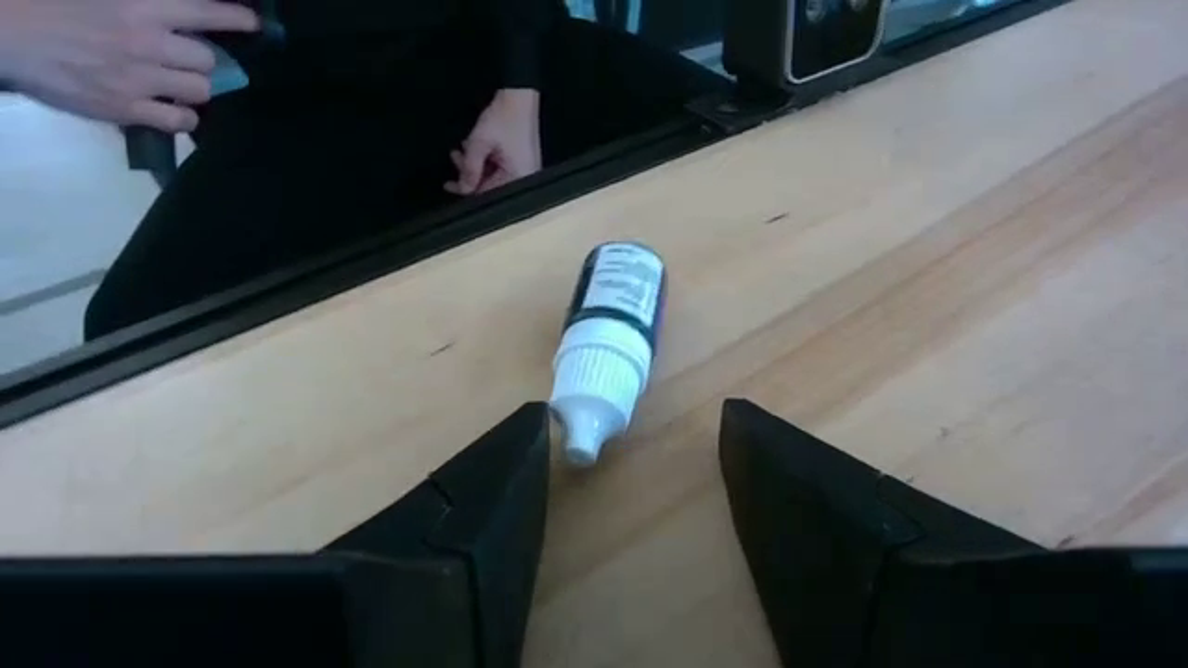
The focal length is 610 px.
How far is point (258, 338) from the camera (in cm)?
14.3
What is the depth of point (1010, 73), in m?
0.215
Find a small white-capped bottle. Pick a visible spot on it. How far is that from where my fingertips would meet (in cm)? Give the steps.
Where the fingertips would meet: pixel (649, 436), depth ~ 10.9 cm
Small white-capped bottle: pixel (604, 359), depth ~ 10.4 cm
Ahead = object depth - fingertip depth = 10.4 - 10.9 = -0.5 cm
Right of the fingertips ~ -0.8 cm
Down from the fingertips ~ -1.4 cm
Distance = sqrt(ahead**2 + right**2 + down**2) = sqrt((-0.5)**2 + (-0.8)**2 + (-1.4)**2) = 1.7 cm
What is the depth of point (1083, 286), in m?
0.135
